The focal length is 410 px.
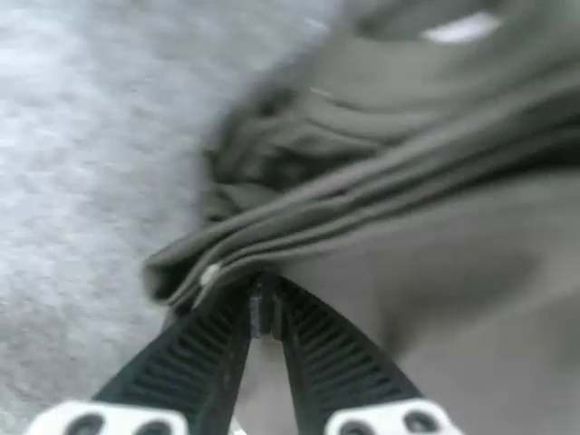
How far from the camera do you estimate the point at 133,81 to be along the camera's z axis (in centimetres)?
12.6

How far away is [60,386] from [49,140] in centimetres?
10.9

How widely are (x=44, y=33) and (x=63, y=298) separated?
9.5cm

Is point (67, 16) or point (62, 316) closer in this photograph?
point (67, 16)

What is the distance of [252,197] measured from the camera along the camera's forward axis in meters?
0.132

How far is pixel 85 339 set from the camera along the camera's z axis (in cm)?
16.6

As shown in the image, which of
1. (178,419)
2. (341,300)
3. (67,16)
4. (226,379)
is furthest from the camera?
(341,300)

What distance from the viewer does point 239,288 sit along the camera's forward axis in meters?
0.125

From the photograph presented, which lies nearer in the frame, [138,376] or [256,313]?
[138,376]

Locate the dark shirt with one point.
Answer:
(435, 246)

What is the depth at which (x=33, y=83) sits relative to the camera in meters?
0.125

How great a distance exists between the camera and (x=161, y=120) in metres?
0.130

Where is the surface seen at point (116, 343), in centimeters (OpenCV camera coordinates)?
(-6.9, 5.2, 16.7)

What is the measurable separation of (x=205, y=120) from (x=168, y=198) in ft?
0.098

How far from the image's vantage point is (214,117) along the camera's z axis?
130 mm

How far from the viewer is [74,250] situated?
149mm

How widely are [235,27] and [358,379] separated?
100 millimetres

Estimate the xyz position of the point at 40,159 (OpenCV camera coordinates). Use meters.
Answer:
(-0.081, -0.018, 0.135)
